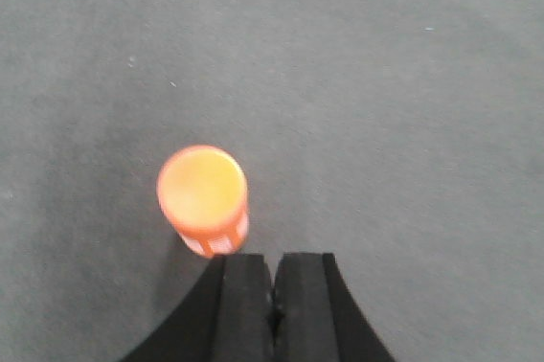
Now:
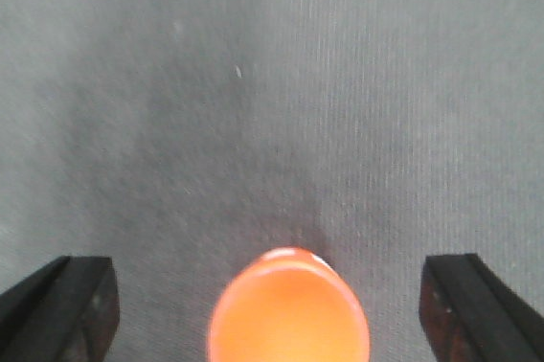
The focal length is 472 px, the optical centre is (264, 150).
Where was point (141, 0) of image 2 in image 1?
[107, 44]
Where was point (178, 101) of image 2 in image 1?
[134, 104]
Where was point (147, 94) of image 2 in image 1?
[113, 101]
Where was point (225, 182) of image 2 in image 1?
[167, 152]
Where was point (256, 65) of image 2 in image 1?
[185, 80]
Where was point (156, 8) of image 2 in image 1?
[118, 48]
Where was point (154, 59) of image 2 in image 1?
[117, 79]
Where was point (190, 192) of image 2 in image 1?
[143, 160]
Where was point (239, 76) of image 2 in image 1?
[175, 87]
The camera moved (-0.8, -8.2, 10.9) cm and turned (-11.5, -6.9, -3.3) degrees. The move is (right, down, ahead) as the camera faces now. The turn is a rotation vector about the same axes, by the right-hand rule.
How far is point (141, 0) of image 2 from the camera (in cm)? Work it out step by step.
In image 1: (107, 44)
Lens distortion: small
With the camera's turn undone = (107, 44) rotated by (11.5, 6.9, 3.3) degrees = (169, -64)
Parallax in y = -64 − 0 = -64 px
Pixels from centre = -64 − 150 = -214 px
Depth = (focal length × move down − pixels from centre × move ahead) ÷ parallax = (472 × (-8.2) − (-214) × 10.9) ÷ (-64) = (-3870.4 − (-2332.6)) ÷ (-64) = -1537.8 ÷ (-64) = 24.0 cm
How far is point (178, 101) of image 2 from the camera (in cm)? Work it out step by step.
In image 1: (134, 104)
Lens distortion: small
With the camera's turn undone = (134, 104) rotated by (11.5, 6.9, 3.3) degrees = (195, 1)
Parallax in y = 1 − 101 = -100 px
Pixels from centre = 1 − 150 = -149 px
Depth = (focal length × move down − pixels from centre × move ahead) ÷ parallax = (472 × (-8.2) − (-149) × 10.9) ÷ (-100) = (-3870.4 − (-1624.1)) ÷ (-100) = -2246.3 ÷ (-100) = 22.5 cm
